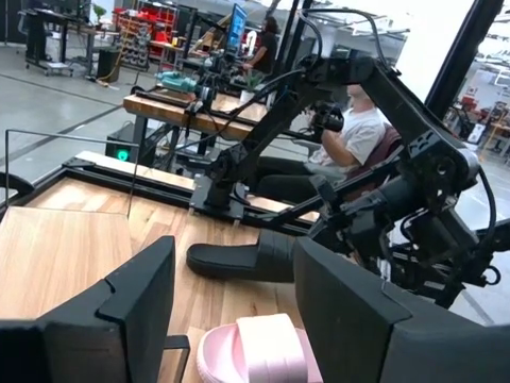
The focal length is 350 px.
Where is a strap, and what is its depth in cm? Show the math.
Pixel: (268, 335)
Edge pixels: (243, 357), (299, 344)
Size in the image = √((299 - 243)² + (357 - 344)²) = 57 px
Physical size ≈ 7.0 cm
Distance = focal length · physical size / size in the image = 350 · 7.0 / 57 = 43.0 cm
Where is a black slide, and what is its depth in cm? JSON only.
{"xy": [259, 262], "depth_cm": 58.1}
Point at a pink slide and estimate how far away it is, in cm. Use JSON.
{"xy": [254, 351], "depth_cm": 41.5}
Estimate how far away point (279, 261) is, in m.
0.576
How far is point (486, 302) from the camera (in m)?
2.408
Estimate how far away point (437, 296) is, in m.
0.801
